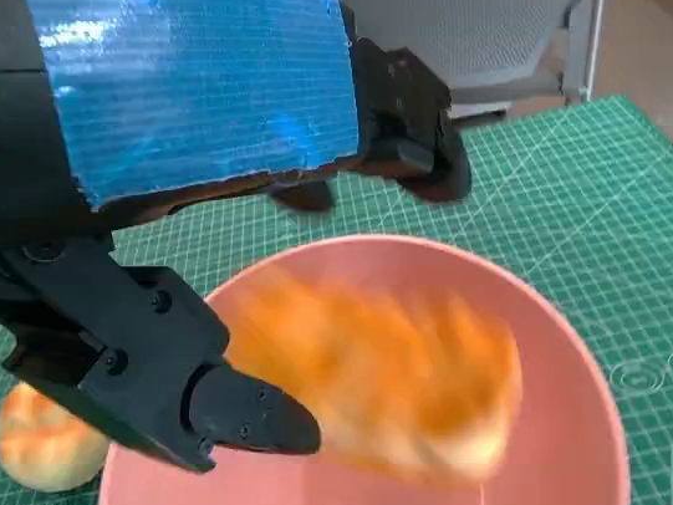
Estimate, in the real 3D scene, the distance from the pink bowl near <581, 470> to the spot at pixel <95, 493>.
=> 26.9cm.
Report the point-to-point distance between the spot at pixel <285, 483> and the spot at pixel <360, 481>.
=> 4.0cm.
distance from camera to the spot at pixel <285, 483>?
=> 26.1cm.
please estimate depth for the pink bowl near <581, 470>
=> 18.9cm.
